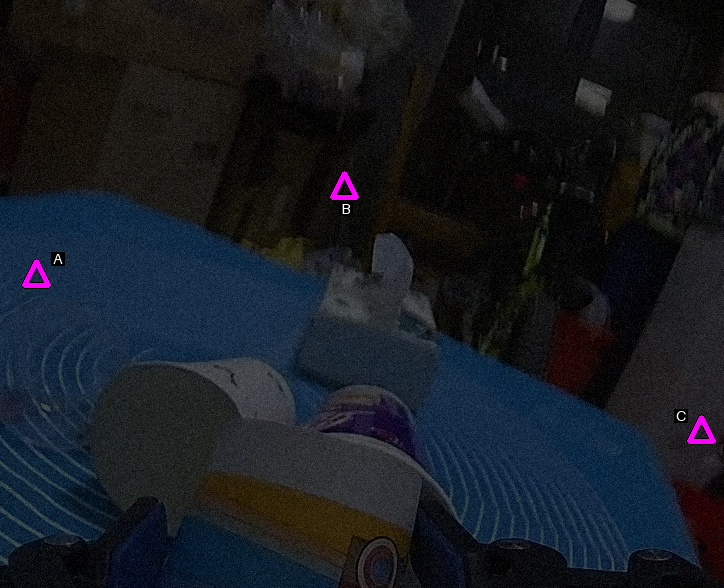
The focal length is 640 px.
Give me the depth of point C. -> About 134 centimeters from the camera.
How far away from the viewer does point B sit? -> I'd estimate 225 centimeters.
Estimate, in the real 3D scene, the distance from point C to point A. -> Roughly 142 centimeters in a straight line.
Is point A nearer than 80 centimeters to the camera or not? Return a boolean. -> true
